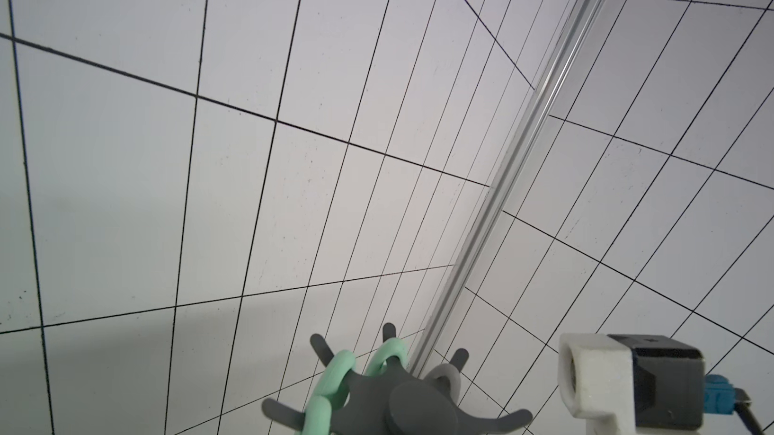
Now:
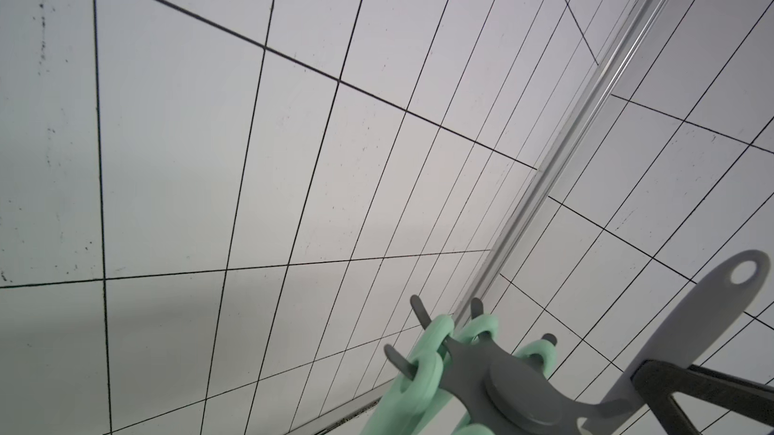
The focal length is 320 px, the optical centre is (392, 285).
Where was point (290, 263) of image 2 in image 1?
[244, 294]
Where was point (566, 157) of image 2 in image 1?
[514, 174]
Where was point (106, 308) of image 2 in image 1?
[46, 355]
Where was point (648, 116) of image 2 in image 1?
[582, 133]
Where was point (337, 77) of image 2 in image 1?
[274, 117]
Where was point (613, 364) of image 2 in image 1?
hidden
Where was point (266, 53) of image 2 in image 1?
[198, 101]
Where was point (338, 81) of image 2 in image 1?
[275, 121]
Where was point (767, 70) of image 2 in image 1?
[677, 89]
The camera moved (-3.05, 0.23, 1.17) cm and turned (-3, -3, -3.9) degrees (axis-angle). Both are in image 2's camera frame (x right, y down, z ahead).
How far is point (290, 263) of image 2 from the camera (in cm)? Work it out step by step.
Match in image 1: (244, 294)
Lens distortion: small
Corrected for the turn = (244, 294) rotated by (3, 3, 3.9) degrees = (264, 268)
Shift in x = 264 - 290 = -26 px
Pixels from centre = 264 - 392 = -128 px
Depth = (focal length · move right - pixels from centre · move ahead) / shift = (320 · (-3.05) - (-128) · 1.17) / (-26) = (-976 - (-149.76)) / (-26) = -826.24 / (-26) = 31.8 cm
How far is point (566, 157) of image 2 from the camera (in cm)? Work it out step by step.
Match in image 1: (514, 174)
Lens distortion: small, but non-square pixels can throw off triangulation
Depth ≈ 52.2 cm
